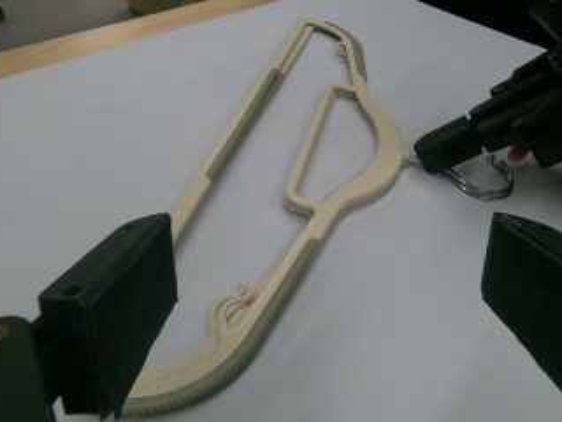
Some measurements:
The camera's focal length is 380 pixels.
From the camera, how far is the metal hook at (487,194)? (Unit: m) Approx. 0.262 m
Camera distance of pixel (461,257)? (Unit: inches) Approx. 8.8 in
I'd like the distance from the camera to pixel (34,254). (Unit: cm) Approx. 20.8 cm
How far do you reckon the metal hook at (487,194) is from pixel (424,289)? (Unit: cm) Approx. 10.0 cm
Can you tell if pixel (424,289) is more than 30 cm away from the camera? No
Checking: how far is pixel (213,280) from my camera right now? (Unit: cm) Approx. 20.4 cm
